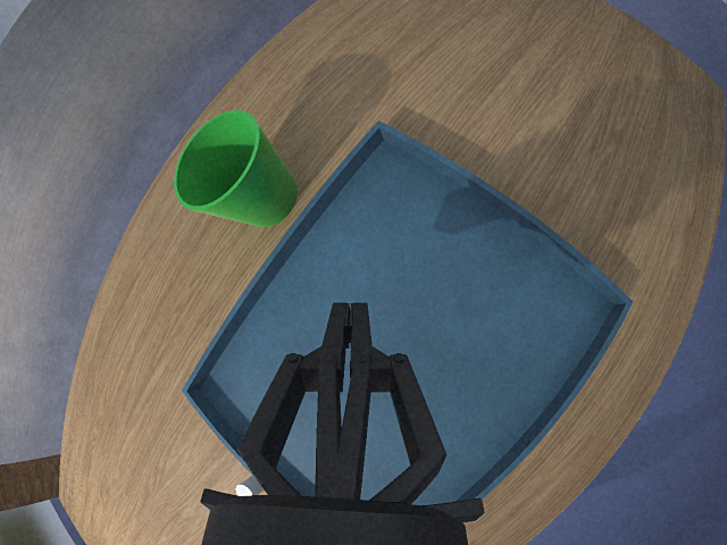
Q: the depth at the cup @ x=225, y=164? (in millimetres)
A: 229 millimetres from the camera.
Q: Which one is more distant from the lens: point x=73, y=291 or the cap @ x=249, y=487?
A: point x=73, y=291
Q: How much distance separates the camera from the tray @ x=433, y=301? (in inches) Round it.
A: 8 inches.
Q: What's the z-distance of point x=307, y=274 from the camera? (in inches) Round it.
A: The depth is 9 inches.
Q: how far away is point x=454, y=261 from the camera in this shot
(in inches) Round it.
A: Close to 8 inches.
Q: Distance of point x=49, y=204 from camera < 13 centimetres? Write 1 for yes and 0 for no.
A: 0
